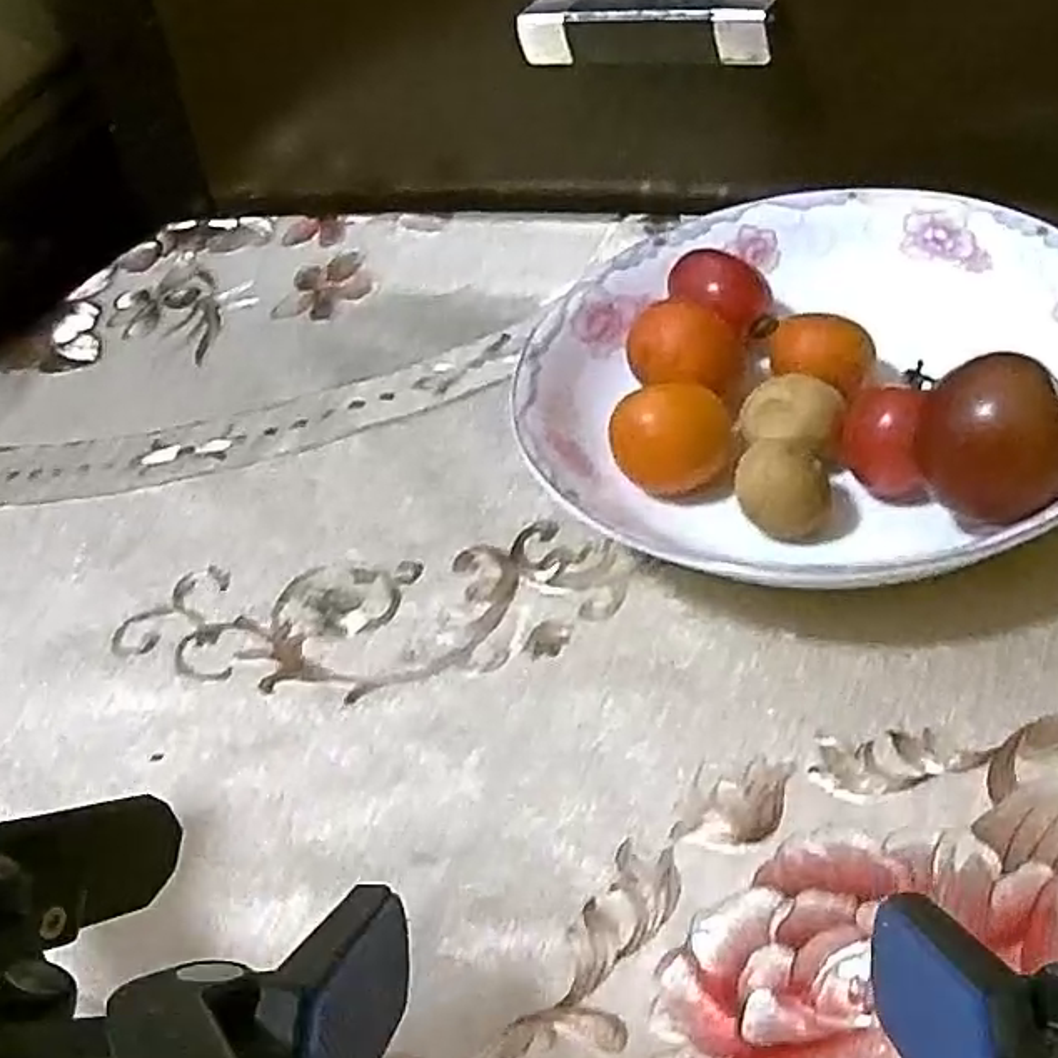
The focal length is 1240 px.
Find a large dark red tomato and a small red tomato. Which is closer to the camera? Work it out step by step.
Large dark red tomato: at (997, 429), depth ≈ 27.8 cm
Small red tomato: at (710, 279), depth ≈ 37.0 cm
Depths: 27.8 < 37.0
Closer: large dark red tomato
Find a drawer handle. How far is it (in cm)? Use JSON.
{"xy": [561, 30], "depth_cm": 39.2}
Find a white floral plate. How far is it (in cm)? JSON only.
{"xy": [952, 279], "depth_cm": 37.7}
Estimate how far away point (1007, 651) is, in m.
0.292
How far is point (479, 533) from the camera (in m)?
0.356
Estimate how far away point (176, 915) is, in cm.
27.6
